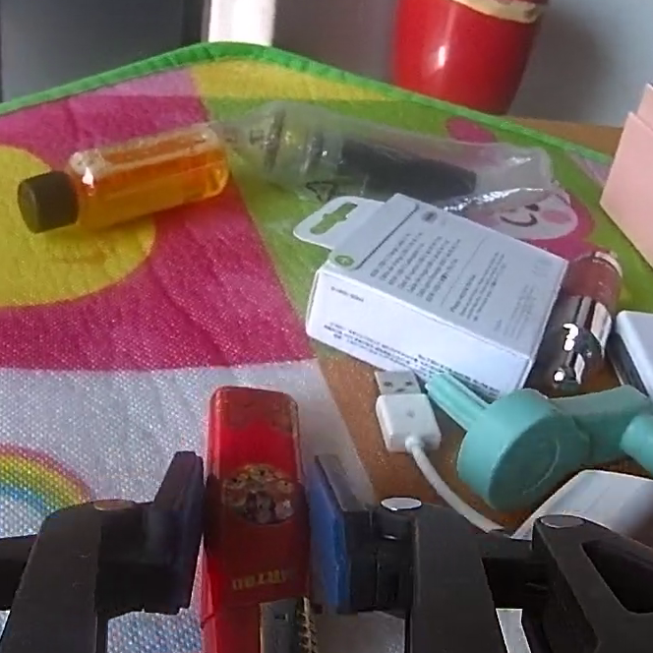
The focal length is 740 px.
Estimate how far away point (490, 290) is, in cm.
21.5
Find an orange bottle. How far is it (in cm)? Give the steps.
Position in the image: (141, 182)
Edges: (19, 207), (226, 160)
Size in pixels = sqrt((226 - 19)**2 + (207 - 160)**2) = 212 px
Actual size ~ 8.0 cm
Depth = focal length * actual size / size in pixels = 740 * 8.0 / 212 = 27.9 cm
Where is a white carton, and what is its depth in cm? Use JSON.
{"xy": [436, 295], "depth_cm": 20.8}
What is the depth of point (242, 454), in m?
0.141
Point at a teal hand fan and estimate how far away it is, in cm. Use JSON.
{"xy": [573, 443], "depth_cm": 16.8}
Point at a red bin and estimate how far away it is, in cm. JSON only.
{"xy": [465, 29], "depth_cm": 108.9}
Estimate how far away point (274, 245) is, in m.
0.270
